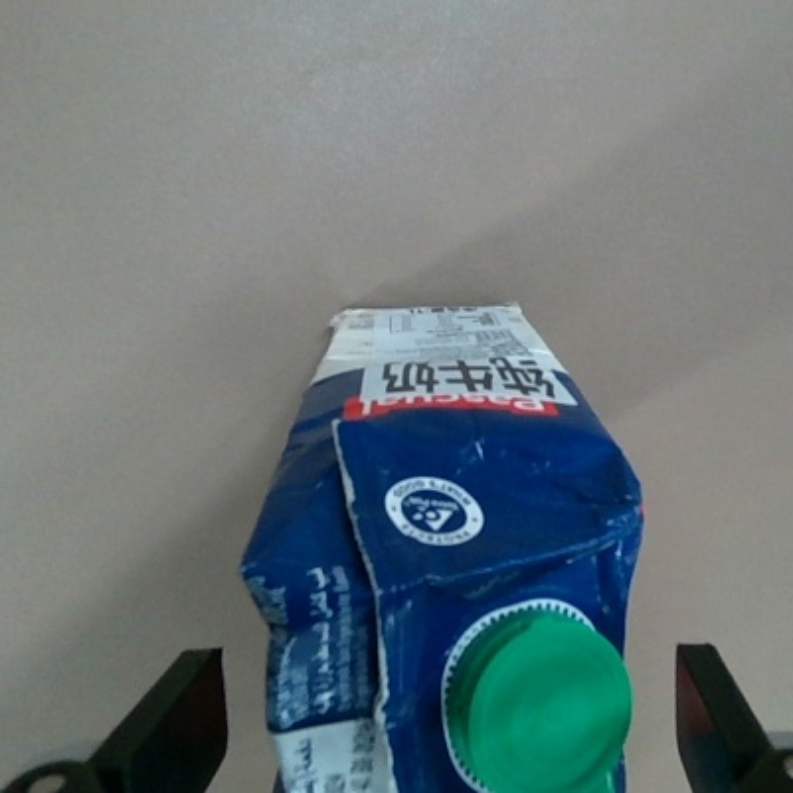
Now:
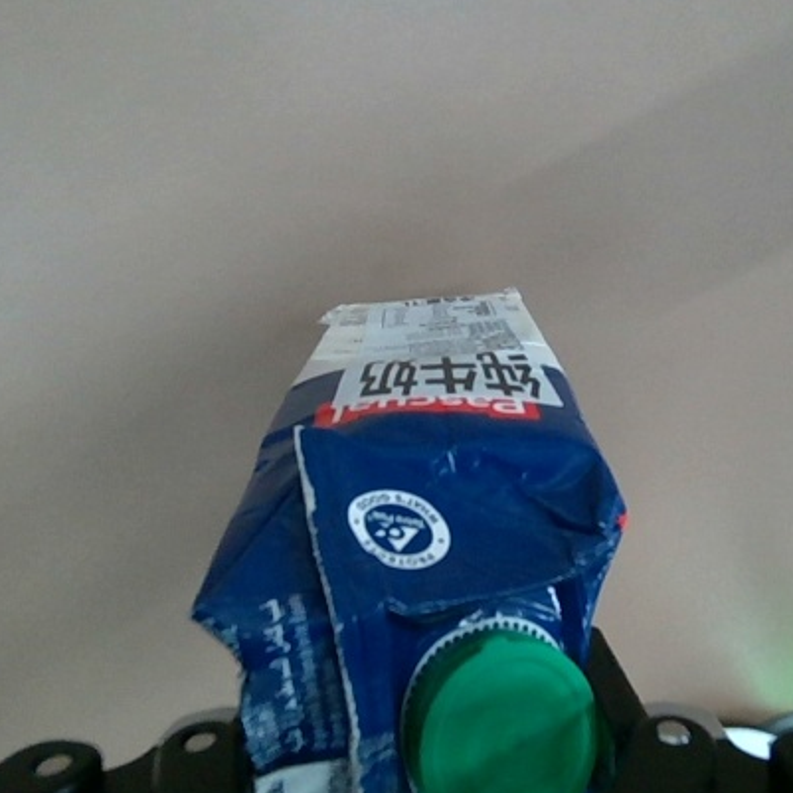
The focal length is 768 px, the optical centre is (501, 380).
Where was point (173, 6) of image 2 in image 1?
[30, 220]
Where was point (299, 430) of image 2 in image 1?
moved
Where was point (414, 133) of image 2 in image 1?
[340, 319]
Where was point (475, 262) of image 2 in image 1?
hidden
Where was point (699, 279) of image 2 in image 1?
[708, 432]
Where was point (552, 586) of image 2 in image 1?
moved
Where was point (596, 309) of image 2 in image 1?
hidden
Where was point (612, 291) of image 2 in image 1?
hidden
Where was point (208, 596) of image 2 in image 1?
on the gripper
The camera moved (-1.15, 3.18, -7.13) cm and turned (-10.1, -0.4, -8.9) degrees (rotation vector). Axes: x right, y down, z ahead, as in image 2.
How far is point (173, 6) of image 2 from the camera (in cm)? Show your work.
Same point in image 1: (30, 220)
Lens distortion: small
With the camera's turn undone = (30, 220) rotated by (10.1, 0.4, 8.9) degrees = (51, -4)
Disparity in x = 51 - 173 = -122 px
Pixels from centre = 51 - 501 = -450 px
Depth = (focal length · move right - pixels from centre · move ahead) / disparity = (768 · (-1.15) - (-450) · (-7.13)) / (-122) = (-883.2 - 3208.5) / (-122) = -4091.7 / (-122) = 33.5 cm
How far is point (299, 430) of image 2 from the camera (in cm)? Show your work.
Same point in image 1: it moved, so can't triangulate
Estimated depth ≈ 14.0 cm
